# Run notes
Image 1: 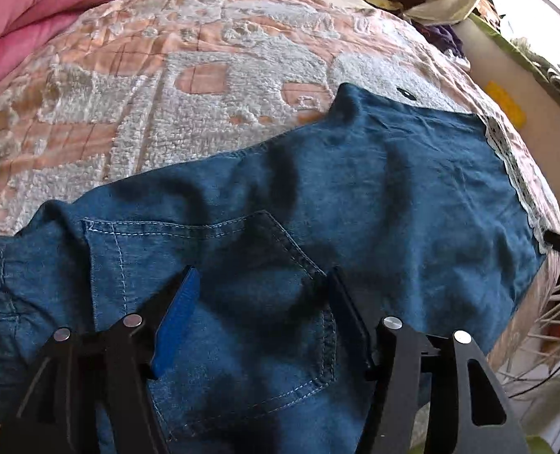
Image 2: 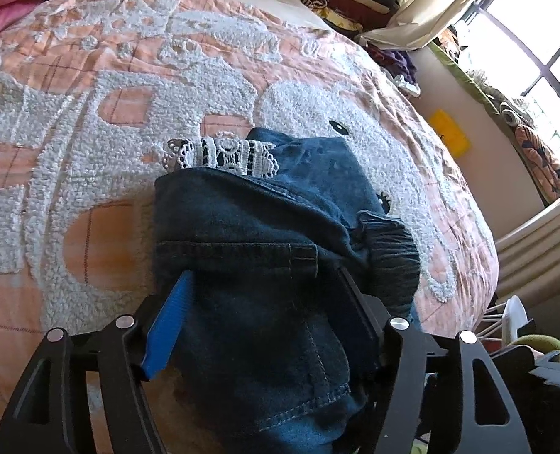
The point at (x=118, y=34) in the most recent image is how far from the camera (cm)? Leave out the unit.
20.2
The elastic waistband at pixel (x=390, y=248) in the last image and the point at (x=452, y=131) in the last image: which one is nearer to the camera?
elastic waistband at pixel (x=390, y=248) in the last image
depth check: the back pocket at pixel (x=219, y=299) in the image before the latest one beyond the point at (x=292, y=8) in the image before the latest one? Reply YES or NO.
NO
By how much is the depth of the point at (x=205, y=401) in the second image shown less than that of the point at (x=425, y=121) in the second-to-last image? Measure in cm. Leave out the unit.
11.3
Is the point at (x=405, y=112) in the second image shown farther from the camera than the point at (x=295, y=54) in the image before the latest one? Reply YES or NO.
YES
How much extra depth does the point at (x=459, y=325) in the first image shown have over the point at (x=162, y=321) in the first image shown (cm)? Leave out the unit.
5.1
